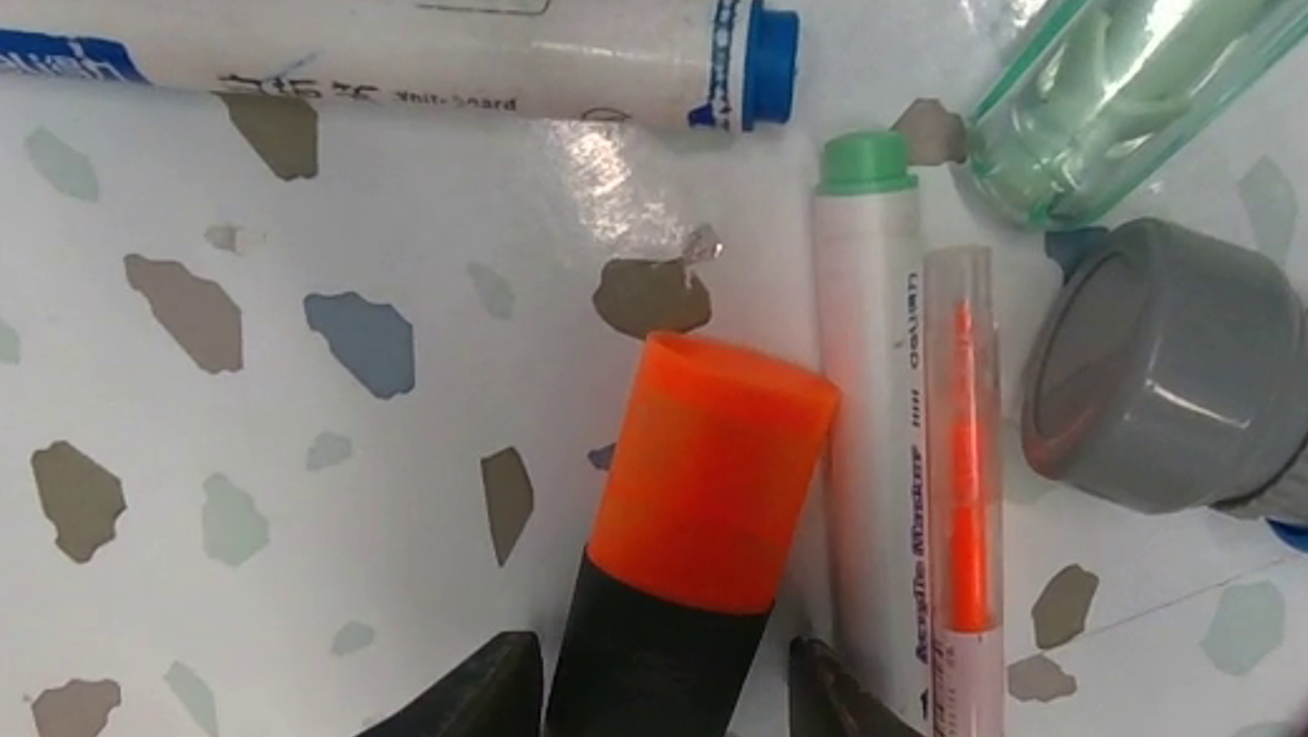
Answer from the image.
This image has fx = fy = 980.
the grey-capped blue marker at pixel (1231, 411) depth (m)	0.104
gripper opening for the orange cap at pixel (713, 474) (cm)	2.6
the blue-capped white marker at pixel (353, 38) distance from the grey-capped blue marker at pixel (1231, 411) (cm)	10.8
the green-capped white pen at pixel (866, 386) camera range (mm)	127
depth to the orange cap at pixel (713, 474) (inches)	5.0
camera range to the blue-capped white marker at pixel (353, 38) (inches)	4.5
